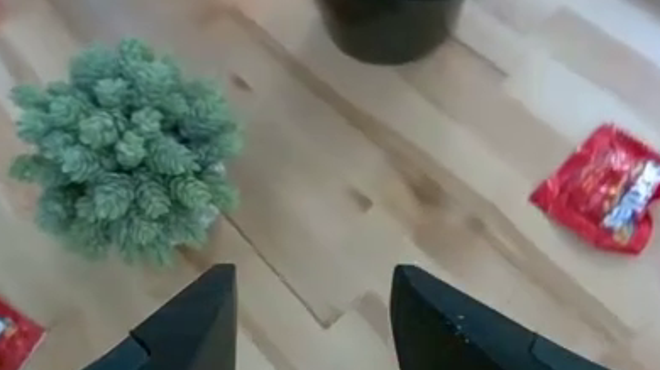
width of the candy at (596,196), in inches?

Edge to edge, the candy at (596,196) spans 2.6 in.

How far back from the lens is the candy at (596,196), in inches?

The candy at (596,196) appears at a camera distance of 14.4 in.

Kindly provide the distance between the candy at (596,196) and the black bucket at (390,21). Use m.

A straight line from the candy at (596,196) to the black bucket at (390,21) would be 0.182 m long.

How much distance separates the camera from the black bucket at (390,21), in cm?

The estimated depth of the black bucket at (390,21) from the camera is 36.9 cm.

